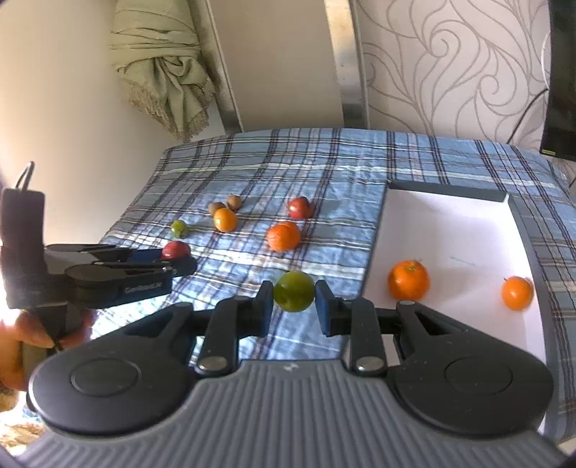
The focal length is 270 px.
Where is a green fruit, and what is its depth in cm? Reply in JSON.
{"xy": [295, 288], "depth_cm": 14.3}
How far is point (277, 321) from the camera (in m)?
0.237
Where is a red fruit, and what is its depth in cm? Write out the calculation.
Location: (298, 208)
Opposite edges: (289, 213), (310, 204)
Size in pixels = √((310 − 289)² + (213 − 204)²) = 23 px
Real size ≈ 3.0 cm
Distance = focal length × real size / size in pixels = 270 × 3.0 / 23 = 35.2 cm
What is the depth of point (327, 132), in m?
0.510
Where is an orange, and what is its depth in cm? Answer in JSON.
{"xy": [409, 282], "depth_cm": 21.1}
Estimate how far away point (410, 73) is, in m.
0.509
